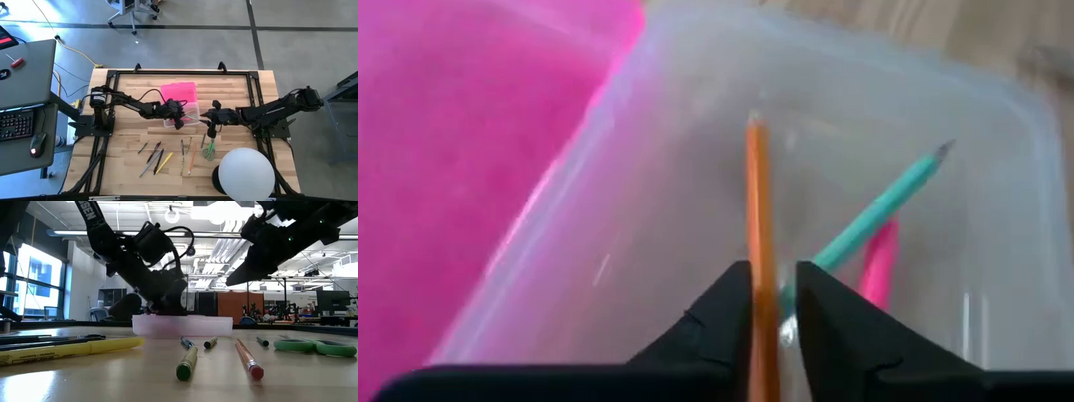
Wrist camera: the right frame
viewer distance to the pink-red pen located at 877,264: 0.123 m
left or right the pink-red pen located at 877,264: right
